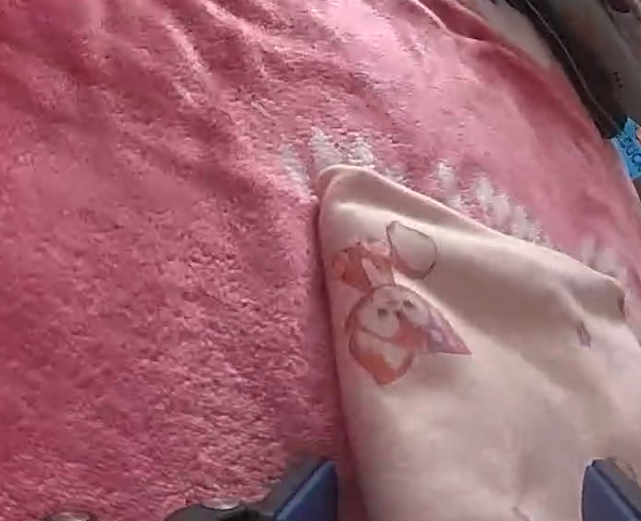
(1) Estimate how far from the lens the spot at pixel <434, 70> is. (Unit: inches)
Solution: 12.8 inches
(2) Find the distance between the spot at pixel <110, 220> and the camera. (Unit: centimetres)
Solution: 15.8 centimetres
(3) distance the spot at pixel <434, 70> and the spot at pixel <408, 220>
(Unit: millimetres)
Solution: 143 millimetres
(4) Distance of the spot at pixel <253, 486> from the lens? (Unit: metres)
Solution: 0.143 metres
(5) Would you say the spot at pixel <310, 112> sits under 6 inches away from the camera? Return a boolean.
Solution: False
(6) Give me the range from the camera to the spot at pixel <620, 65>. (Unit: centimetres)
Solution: 55.3 centimetres
